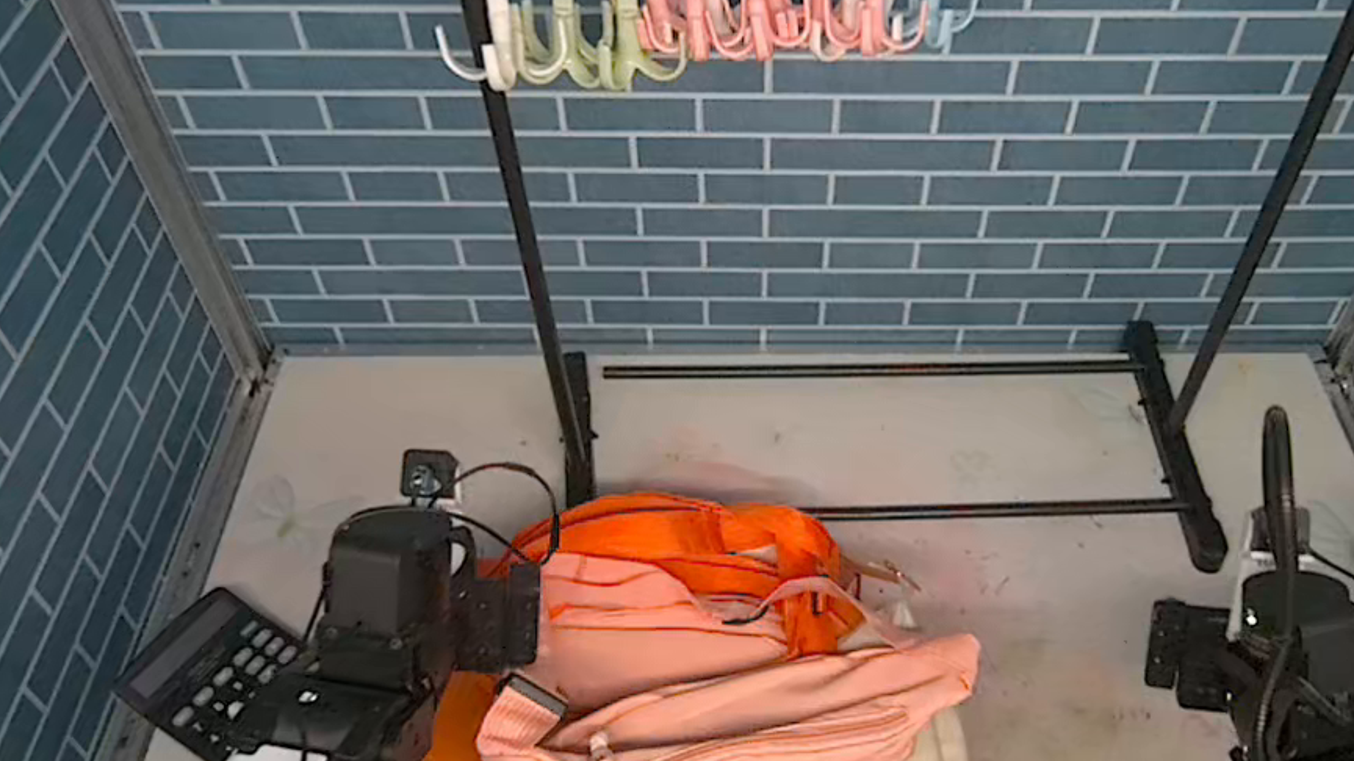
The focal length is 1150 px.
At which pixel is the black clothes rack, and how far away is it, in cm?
(1166, 421), 114.4 cm
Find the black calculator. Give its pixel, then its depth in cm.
(212, 672), 96.4 cm
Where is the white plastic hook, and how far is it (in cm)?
(495, 68), 72.2 cm
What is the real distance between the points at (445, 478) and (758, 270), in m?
0.540
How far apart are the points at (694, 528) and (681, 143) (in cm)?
37.1
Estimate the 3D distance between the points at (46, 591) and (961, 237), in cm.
86.9
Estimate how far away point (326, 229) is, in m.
1.155
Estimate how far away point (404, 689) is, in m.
0.626
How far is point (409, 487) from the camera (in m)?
0.721
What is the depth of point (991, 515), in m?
1.097
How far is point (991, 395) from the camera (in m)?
1.217
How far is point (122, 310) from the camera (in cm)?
103.9
